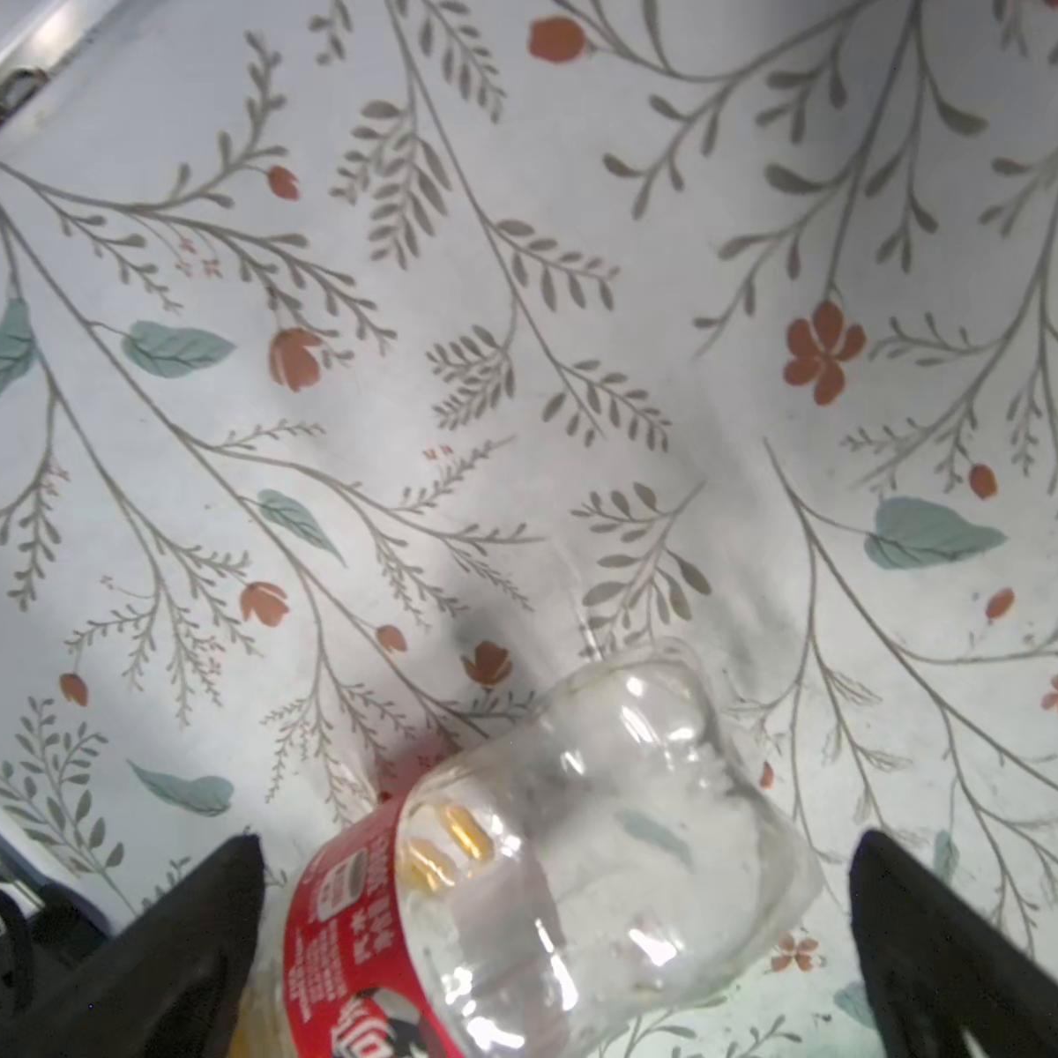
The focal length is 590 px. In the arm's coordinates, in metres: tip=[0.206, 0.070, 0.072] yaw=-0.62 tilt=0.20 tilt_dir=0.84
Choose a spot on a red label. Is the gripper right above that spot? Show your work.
Red label: at (355, 1001)
Spot straight below the gripper: (547, 670)
Offset right in the image ≈ -0.036 m
Offset up in the image ≈ -0.033 m
Image right, in the arm's axes = (cos(yaw), sin(yaw)) = (cos(-0.62), sin(-0.62)) = (0.814, -0.581)
Image up, in the arm's axes = (-sin(yaw), cos(yaw)) = (0.581, 0.814)
Move = offset right × image right + offset up × image up = -0.036 × (0.814, -0.581) + (-0.033) × (0.581, 0.814) = (-0.048, -0.006) m
Goal = tip + move = (0.206, 0.070) + (-0.048, -0.006) = (0.158, 0.064) m
Length of the move = √((-0.048)² + (-0.006)²) = 0.048 m
Lined up (within 0.02 m)? 0.048 ≥ 0.02, so no
